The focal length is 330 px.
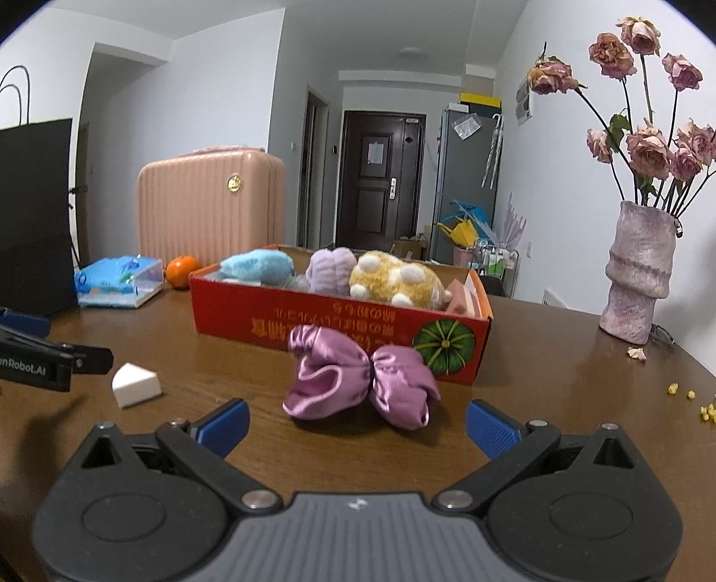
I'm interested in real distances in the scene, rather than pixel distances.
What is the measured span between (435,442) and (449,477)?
0.122 ft

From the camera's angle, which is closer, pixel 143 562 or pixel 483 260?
pixel 143 562

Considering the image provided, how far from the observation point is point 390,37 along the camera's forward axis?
2561 millimetres

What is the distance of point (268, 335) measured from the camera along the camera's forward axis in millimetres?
347

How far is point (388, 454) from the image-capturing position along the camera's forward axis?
0.734 feet

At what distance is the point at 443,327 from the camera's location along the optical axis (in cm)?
29.5

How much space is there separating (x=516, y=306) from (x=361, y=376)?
441 mm

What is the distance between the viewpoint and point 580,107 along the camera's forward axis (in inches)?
37.06

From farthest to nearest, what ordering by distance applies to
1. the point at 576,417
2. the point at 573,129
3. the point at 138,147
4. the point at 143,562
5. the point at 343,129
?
the point at 343,129 > the point at 138,147 > the point at 573,129 > the point at 576,417 > the point at 143,562

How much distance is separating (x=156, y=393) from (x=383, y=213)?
473.4 cm

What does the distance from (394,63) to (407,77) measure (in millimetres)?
343

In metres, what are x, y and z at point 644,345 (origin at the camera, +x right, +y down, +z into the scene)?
(0.522, 0.040, 0.442)

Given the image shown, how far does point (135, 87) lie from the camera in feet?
7.82

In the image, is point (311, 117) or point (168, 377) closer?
point (168, 377)

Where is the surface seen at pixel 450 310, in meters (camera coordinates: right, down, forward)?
(0.087, -0.012, 0.308)

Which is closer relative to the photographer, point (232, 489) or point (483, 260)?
point (232, 489)

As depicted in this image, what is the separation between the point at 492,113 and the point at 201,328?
3189mm

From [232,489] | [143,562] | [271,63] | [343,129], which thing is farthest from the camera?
[343,129]

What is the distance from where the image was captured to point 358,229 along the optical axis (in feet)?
15.82

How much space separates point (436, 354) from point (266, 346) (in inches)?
7.05

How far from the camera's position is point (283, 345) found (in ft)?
1.14

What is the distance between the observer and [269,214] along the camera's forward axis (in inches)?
22.33

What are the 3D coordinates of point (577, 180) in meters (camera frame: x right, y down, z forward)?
(0.908, -0.596, 1.076)
